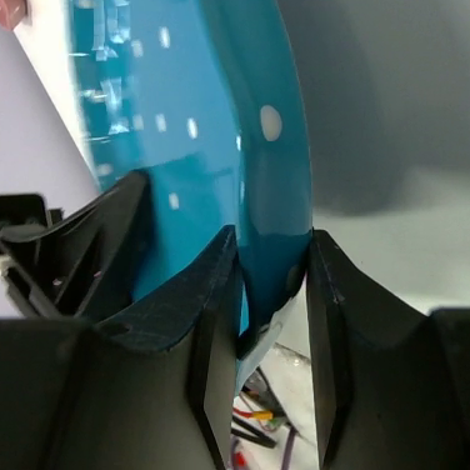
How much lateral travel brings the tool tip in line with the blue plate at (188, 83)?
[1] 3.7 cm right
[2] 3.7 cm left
[2]
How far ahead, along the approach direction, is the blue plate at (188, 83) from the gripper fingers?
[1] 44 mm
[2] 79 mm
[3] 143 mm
[2]
